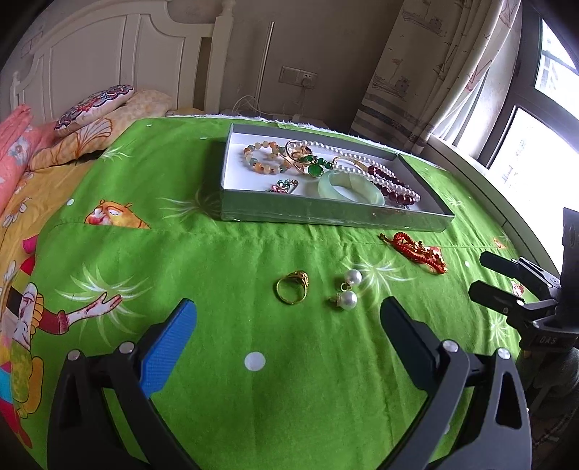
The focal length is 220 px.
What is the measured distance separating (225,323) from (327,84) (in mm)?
1132

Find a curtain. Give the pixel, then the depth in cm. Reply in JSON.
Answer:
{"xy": [427, 73], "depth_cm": 53.3}

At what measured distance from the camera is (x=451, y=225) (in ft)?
0.914

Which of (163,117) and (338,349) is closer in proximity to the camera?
(338,349)

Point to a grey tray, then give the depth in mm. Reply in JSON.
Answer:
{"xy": [325, 213], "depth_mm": 196}

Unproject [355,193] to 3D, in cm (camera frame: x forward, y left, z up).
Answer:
(26.2, -8.3, 5.5)

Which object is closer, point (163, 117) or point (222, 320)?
point (222, 320)

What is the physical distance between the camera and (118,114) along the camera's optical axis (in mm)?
509

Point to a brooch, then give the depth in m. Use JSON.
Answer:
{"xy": [284, 185], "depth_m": 0.226}

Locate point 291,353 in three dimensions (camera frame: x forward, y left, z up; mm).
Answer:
(122, -2, -70)

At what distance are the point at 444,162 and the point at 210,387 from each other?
78.3cm

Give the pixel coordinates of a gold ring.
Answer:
(291, 287)

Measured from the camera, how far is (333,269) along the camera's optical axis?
0.174 meters

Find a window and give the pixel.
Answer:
[535,126]

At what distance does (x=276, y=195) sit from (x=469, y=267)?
26.4cm

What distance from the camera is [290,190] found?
0.233 meters

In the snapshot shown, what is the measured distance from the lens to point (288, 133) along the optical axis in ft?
0.988

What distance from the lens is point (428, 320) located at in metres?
0.157

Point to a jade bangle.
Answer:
[350,185]

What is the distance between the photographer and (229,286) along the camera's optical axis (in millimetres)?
145

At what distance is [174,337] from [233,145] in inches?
10.28

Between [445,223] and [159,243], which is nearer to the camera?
[159,243]

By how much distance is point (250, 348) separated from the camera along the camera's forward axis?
0.392 ft
